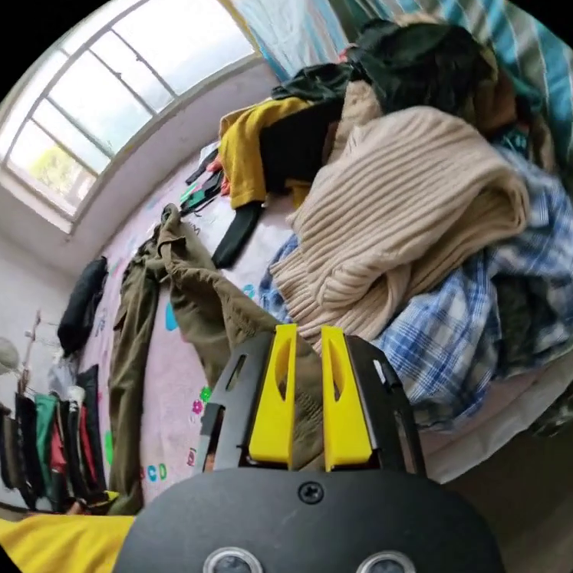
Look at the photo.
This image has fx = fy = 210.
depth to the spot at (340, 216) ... 27.7 cm
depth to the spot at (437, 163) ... 18.5 cm
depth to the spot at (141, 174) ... 180.7 cm
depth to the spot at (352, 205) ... 26.1 cm
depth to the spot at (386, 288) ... 23.9 cm
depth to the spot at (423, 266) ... 21.8 cm
